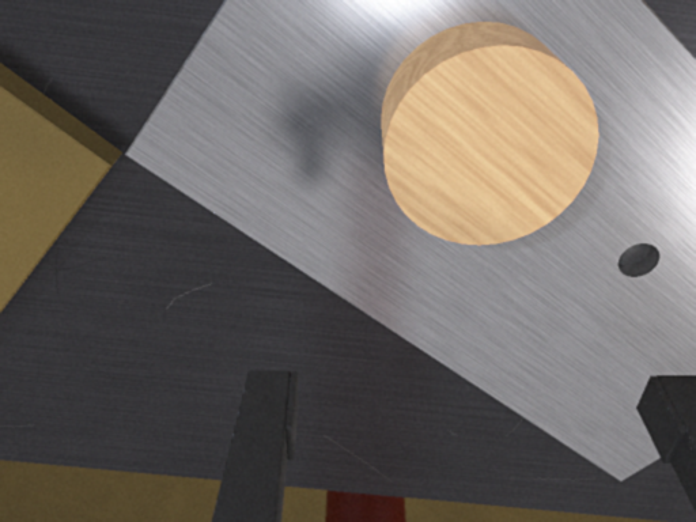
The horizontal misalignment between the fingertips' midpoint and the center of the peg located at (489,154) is 0.043 m.
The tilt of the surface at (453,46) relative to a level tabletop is 90 degrees.
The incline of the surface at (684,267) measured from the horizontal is 0 degrees.
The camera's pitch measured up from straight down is 33 degrees.
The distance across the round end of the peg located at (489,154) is 0.050 m.
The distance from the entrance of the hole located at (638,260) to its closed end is 0.007 m.
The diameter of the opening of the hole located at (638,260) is 0.012 m.
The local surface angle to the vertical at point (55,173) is 90 degrees.
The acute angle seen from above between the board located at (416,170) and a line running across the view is 39 degrees.
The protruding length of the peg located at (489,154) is 0.024 m.
